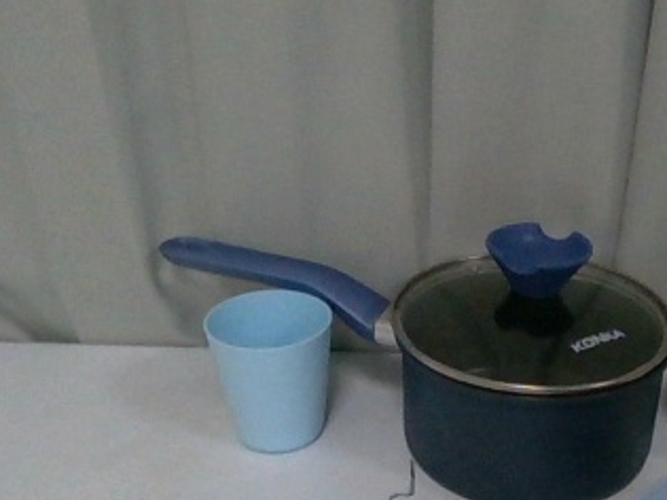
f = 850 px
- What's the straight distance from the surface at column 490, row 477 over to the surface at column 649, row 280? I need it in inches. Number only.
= 7.8
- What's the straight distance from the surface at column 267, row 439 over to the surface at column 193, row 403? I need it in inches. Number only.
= 3.4
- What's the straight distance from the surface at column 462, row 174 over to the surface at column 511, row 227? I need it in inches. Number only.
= 2.5
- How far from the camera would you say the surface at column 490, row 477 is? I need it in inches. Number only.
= 18.5
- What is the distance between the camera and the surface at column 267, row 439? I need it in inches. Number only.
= 21.1
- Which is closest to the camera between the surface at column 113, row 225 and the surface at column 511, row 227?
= surface at column 511, row 227
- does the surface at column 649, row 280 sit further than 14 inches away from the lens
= Yes
